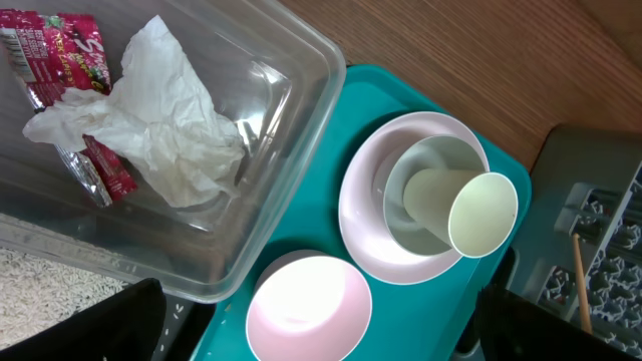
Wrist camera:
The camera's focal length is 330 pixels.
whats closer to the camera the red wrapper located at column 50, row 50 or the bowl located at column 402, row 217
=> the red wrapper
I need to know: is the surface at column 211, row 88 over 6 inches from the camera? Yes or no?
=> yes
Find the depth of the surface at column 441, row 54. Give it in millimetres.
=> 349 millimetres
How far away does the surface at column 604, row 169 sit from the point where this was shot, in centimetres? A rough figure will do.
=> 35 centimetres
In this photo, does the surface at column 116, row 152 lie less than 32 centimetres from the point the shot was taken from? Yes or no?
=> yes
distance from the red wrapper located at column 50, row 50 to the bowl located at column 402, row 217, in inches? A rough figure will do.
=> 13 inches
